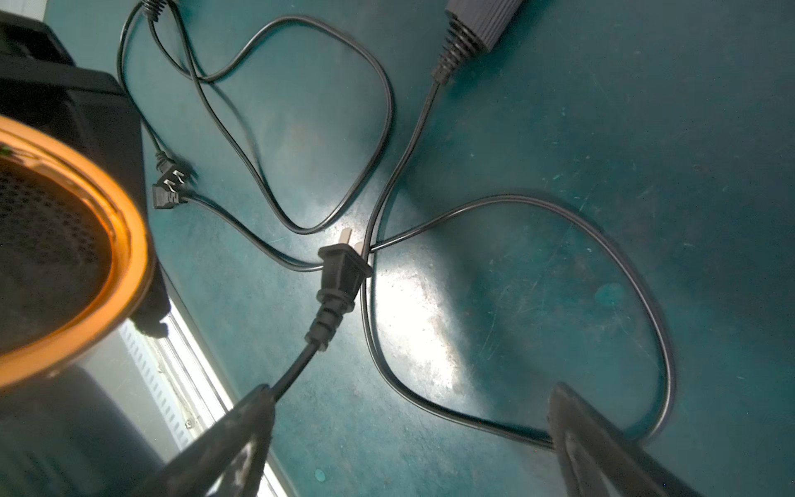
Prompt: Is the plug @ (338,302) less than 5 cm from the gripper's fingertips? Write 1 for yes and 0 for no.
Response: 0

